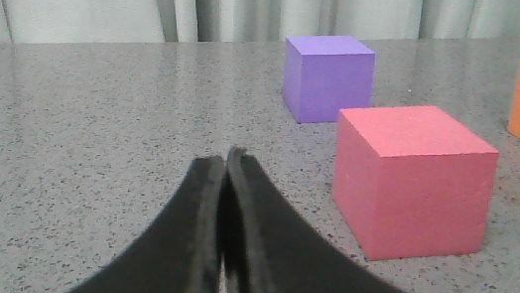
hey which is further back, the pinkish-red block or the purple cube the purple cube
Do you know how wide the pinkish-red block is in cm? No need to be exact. 9 centimetres
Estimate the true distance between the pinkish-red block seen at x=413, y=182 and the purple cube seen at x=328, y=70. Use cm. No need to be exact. 17 centimetres
